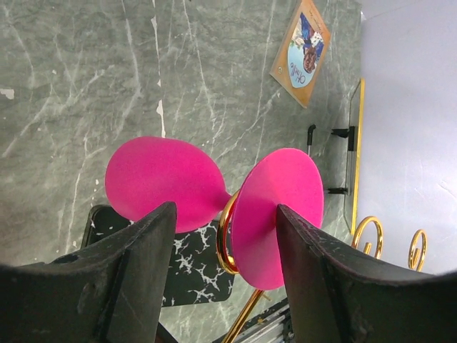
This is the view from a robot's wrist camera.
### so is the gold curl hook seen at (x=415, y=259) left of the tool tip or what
no

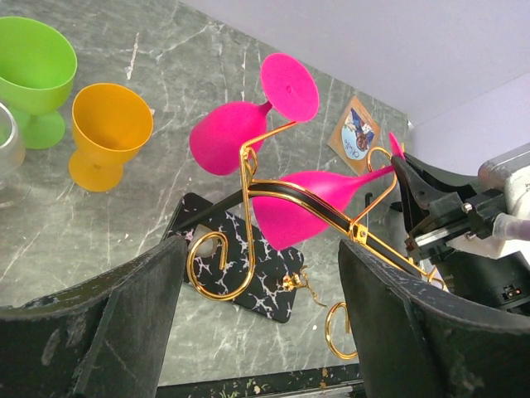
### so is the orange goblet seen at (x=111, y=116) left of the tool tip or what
yes

